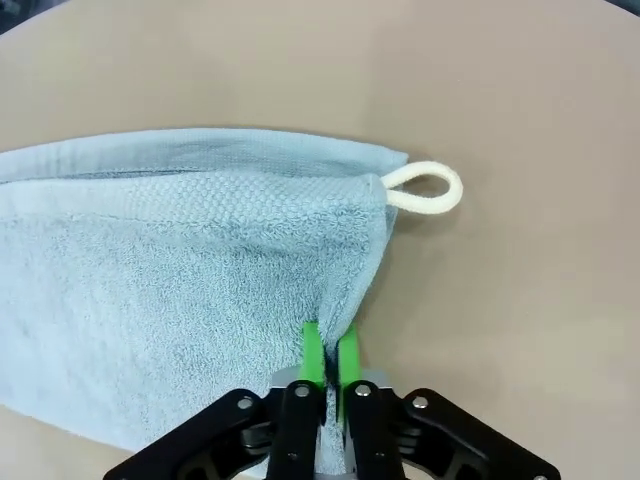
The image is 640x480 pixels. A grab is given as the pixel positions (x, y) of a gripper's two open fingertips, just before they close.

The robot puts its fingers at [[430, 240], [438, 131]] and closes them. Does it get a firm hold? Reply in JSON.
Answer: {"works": true}

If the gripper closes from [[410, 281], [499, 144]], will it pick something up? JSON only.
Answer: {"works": false, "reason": "slips"}

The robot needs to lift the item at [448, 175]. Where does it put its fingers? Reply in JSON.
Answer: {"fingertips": [[419, 237], [425, 132]]}

